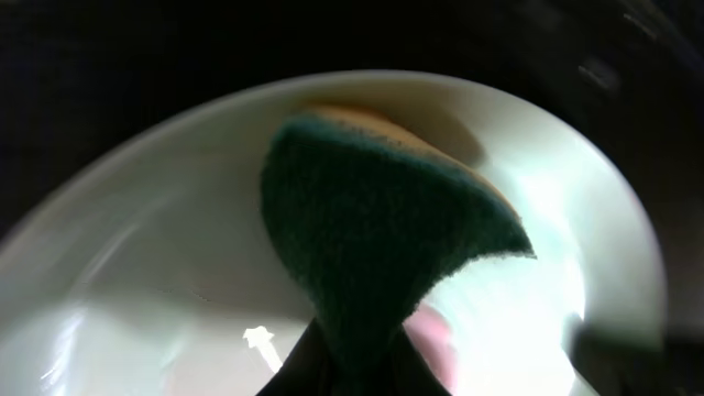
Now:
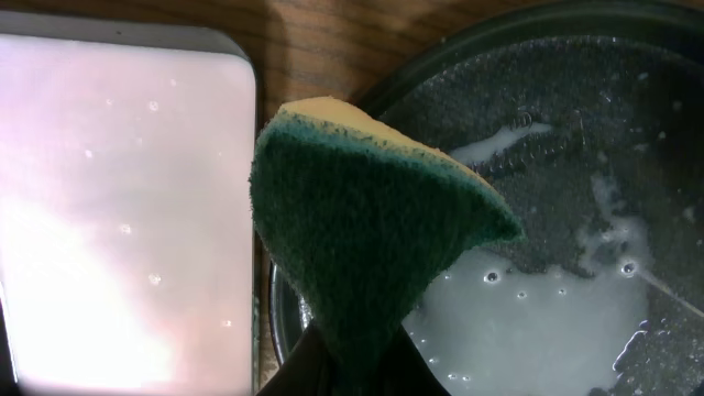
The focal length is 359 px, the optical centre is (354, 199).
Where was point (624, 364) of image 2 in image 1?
out of view
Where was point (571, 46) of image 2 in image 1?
out of view
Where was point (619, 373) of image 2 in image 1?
out of view
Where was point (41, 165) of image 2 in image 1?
out of view
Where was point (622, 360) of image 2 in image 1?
out of view
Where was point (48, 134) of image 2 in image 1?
out of view
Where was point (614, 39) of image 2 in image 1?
out of view
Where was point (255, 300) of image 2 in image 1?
out of view
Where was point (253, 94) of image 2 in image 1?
out of view
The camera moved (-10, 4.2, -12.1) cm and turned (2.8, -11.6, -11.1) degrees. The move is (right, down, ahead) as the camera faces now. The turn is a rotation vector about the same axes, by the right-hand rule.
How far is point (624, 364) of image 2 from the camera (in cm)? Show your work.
Same point in image 1: out of view, so can't triangulate
Estimated depth ~ 25.4 cm
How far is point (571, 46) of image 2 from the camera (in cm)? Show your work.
Same point in image 1: out of view, so can't triangulate
Estimated depth ~ 19.7 cm
